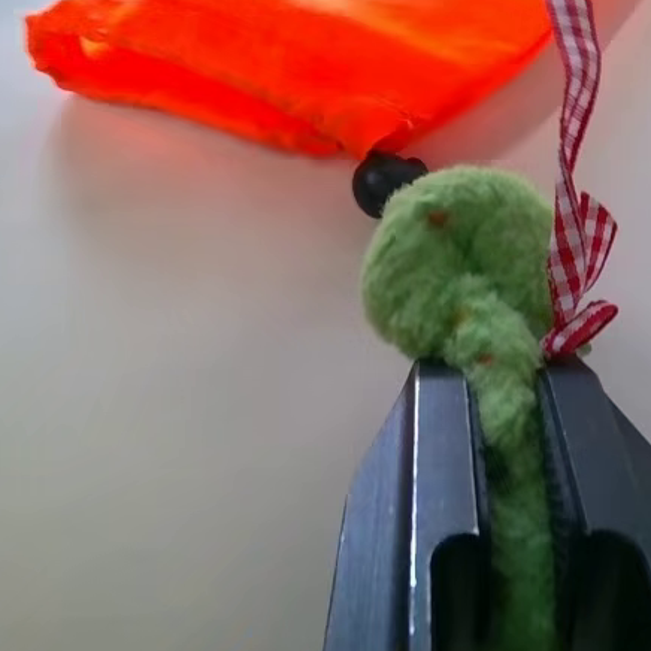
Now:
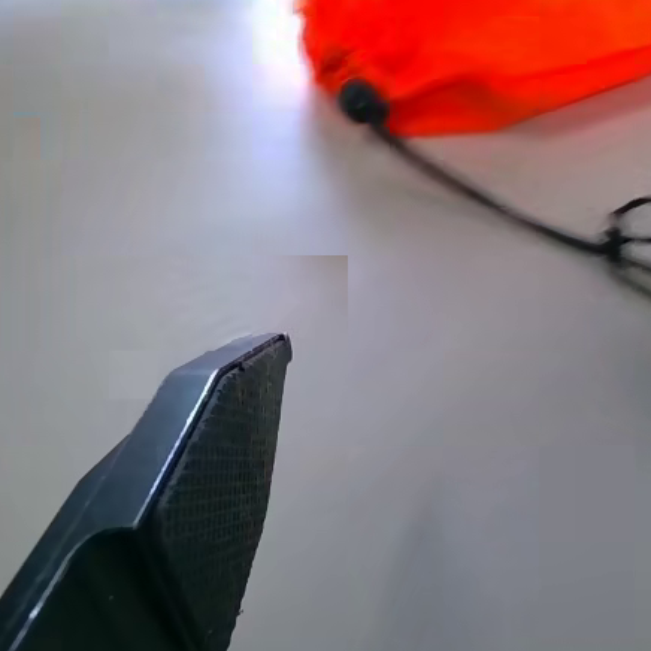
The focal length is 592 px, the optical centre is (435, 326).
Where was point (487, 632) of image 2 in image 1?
out of view
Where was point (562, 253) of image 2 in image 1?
hidden
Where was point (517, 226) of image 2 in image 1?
hidden
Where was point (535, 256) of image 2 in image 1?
hidden
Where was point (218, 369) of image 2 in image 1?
on the gripper
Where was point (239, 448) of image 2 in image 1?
on the gripper
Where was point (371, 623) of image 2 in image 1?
out of view
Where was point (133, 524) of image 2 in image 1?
on the gripper
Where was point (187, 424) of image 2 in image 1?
on the gripper
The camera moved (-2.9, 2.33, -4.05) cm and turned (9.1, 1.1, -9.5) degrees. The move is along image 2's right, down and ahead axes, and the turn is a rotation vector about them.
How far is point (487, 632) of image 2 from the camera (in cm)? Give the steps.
Match in image 1: out of view, so can't triangulate
Depth ≈ 11.3 cm
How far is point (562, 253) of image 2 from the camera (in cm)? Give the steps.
Match in image 1: hidden, so can't triangulate
Depth ≈ 19.7 cm
